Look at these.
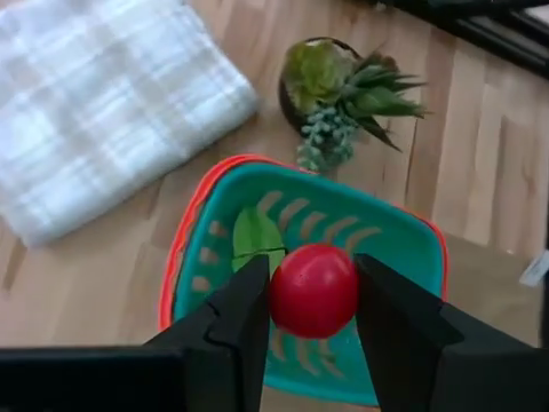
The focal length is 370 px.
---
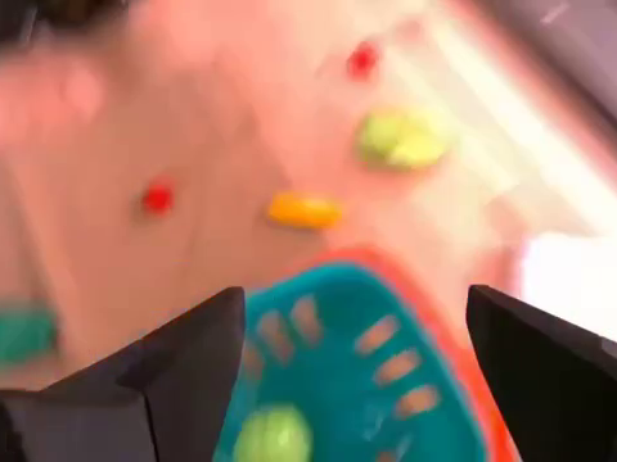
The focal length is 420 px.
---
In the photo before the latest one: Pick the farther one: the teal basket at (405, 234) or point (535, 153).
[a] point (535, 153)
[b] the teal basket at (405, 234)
a
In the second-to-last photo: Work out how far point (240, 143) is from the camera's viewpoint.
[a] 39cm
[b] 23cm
a
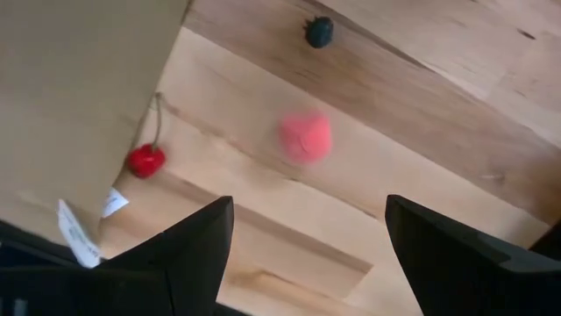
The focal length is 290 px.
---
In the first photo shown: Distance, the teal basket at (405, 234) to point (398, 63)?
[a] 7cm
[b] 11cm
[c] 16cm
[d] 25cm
d
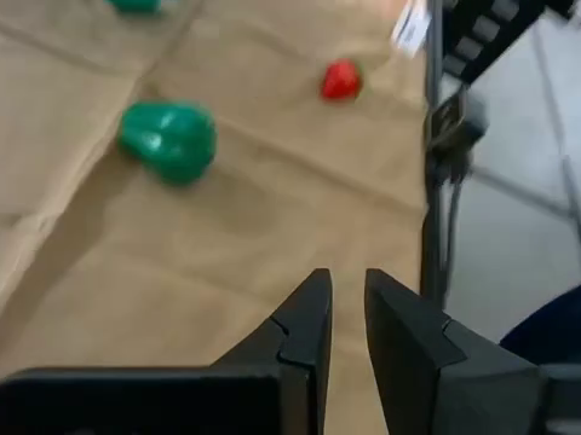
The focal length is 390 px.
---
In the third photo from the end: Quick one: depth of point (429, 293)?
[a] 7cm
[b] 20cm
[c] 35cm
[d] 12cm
c
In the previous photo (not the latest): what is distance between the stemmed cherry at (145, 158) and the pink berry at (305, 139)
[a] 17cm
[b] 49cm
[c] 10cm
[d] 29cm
c
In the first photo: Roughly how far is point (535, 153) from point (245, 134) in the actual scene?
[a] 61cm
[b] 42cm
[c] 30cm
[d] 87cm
b
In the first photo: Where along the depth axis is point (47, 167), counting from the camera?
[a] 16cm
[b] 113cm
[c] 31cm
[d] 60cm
c
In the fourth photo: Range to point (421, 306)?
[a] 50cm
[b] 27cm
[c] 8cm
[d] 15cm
c
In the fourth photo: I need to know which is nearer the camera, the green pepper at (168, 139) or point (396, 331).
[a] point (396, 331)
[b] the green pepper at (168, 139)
a
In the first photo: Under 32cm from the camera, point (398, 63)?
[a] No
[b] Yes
a
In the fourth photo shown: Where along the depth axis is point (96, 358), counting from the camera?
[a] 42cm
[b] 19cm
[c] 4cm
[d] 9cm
b
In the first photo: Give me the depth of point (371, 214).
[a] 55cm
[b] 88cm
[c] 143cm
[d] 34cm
d
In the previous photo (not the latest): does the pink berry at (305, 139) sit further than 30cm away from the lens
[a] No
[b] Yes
a
